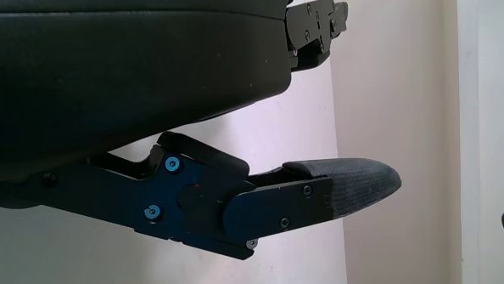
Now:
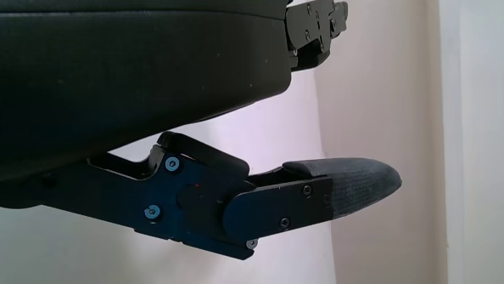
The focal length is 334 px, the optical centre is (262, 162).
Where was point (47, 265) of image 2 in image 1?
[95, 236]
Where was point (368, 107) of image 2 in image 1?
[383, 112]
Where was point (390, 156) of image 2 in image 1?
[405, 160]
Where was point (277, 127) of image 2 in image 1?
[297, 127]
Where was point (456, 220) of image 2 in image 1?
[472, 225]
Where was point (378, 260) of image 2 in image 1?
[393, 266]
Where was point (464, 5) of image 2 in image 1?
[478, 14]
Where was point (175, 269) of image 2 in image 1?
[204, 254]
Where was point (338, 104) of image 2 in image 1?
[354, 109]
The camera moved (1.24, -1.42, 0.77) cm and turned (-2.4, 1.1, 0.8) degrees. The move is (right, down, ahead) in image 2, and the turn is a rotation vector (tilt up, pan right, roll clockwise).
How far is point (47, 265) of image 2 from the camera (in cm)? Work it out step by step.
Same point in image 1: (95, 236)
Lens distortion: small
Corrected for the turn = (95, 236) rotated by (2.4, -1.1, -0.8) degrees = (89, 224)
Shift in x = 89 - 47 = 42 px
Pixels from centre = 89 - 262 = -173 px
Depth = (focal length · move right - pixels from centre · move ahead) / shift = (334 · 1.24 - (-173) · 0.77) / 42 = (414.16 - (-133.21)) / 42 = 547.37 / 42 = 13.0 cm
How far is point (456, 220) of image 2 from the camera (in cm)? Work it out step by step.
Same point in image 1: (472, 225)
Lens distortion: small
Corrected for the turn = (472, 225) rotated by (2.4, -1.1, -0.8) degrees = (463, 207)
Shift in y = 207 - 220 = -13 px
Pixels from centre = 207 - 162 = 45 px
Depth = (focal length · move down - pixels from centre · move ahead) / shift = (334 · (-1.42) - 45 · 0.77) / (-13) = (-474.28 - 34.65) / (-13) = -508.93 / (-13) = 39.1 cm
